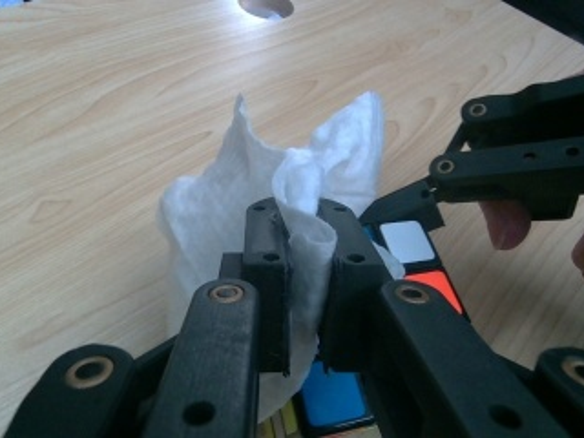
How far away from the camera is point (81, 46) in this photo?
269mm

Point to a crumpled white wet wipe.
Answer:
(274,196)

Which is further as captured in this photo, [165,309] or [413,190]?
[165,309]

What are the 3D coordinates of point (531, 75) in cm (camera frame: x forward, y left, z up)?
(36.4, -21.0, 12.6)

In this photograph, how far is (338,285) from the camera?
0.074 meters

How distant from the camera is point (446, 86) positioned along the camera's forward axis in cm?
32.7

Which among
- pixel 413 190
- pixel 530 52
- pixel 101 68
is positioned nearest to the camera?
pixel 413 190

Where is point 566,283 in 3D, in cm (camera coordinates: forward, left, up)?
(23.3, -15.3, -3.6)

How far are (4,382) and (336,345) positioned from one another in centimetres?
14.3

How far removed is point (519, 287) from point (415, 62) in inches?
8.02

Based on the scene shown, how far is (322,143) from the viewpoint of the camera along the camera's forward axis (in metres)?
0.106

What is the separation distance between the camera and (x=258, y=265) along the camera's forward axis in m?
0.074

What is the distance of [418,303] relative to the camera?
0.068 meters

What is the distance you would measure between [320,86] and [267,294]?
24.7 centimetres

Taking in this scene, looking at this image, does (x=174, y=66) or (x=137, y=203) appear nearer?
(x=137, y=203)

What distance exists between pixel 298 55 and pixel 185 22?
9.5 cm

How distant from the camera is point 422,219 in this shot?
140 millimetres

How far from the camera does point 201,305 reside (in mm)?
65
